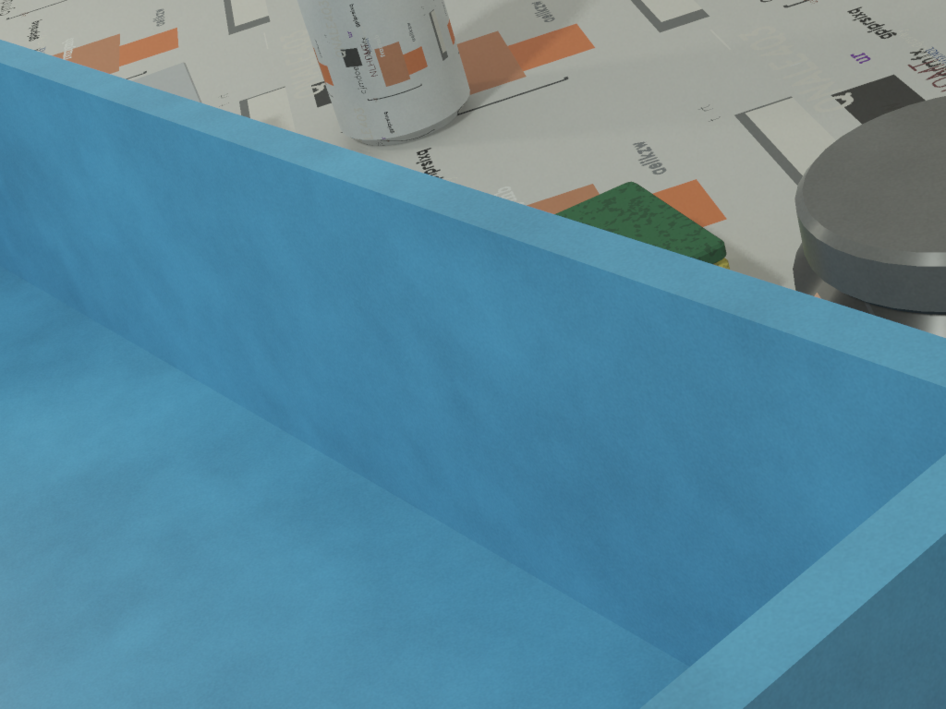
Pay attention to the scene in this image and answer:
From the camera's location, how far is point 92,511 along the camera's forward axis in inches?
21.30

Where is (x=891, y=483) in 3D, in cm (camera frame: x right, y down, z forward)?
(7.7, 2.4, 30.3)

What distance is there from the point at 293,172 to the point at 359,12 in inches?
11.02

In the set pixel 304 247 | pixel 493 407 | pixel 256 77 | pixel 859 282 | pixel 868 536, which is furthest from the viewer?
pixel 256 77

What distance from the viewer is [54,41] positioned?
3.342 feet

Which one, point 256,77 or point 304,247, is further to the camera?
point 256,77

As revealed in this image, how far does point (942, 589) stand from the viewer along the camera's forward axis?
0.823 ft

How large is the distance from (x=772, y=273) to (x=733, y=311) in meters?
0.250

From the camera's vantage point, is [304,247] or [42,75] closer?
[304,247]

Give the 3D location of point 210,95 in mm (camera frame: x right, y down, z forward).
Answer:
(-137, -135, 859)

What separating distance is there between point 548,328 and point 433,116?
0.371 meters

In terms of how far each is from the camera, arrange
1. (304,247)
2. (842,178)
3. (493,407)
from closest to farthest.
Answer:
(842,178), (493,407), (304,247)

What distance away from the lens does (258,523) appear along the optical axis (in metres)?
0.509

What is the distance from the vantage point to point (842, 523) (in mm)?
323

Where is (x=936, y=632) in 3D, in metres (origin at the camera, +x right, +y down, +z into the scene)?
(0.071, 0.043, 0.253)

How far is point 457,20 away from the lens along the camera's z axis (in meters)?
0.855

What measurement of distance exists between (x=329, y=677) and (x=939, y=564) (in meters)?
0.226

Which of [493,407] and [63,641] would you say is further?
[63,641]

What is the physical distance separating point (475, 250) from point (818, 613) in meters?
0.163

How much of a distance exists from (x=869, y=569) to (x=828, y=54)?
1.601 ft

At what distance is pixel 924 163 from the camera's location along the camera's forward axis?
0.365 meters

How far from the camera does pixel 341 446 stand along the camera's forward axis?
0.517 meters

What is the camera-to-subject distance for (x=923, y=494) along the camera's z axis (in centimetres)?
25.6
